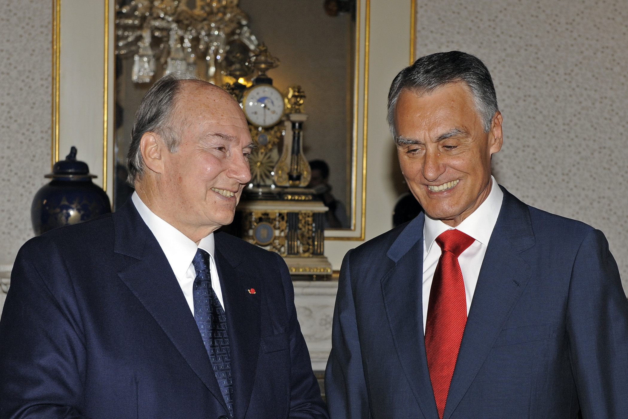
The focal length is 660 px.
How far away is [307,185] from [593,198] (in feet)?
5.99

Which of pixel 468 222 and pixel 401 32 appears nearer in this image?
pixel 468 222

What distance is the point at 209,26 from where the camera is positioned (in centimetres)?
392

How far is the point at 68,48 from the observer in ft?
12.5

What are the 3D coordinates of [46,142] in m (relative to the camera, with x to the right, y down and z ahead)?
(-1.56, -0.39, 3.82)

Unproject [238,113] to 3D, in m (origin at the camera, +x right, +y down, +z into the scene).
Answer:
(-0.20, -0.25, 1.72)

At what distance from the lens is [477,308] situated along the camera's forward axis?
155 cm

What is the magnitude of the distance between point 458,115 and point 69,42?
2903mm

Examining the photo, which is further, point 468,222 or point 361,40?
point 361,40

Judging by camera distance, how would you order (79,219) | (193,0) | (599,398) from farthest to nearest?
1. (193,0)
2. (79,219)
3. (599,398)

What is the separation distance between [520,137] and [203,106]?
2.92 m

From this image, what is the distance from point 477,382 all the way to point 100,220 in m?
1.00

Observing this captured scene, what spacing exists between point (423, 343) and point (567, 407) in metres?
0.35

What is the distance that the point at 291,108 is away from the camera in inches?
149

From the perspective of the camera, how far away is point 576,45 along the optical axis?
4.12 metres

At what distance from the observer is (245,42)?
3.96 metres

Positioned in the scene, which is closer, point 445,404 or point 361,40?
point 445,404

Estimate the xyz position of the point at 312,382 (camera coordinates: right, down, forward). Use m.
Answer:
(0.00, 0.47, 1.80)

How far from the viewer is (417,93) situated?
5.41ft

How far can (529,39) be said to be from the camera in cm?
410

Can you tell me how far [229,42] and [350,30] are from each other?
0.75 m

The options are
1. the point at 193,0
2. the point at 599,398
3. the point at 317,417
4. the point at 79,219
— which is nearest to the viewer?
the point at 599,398

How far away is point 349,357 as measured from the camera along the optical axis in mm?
1746
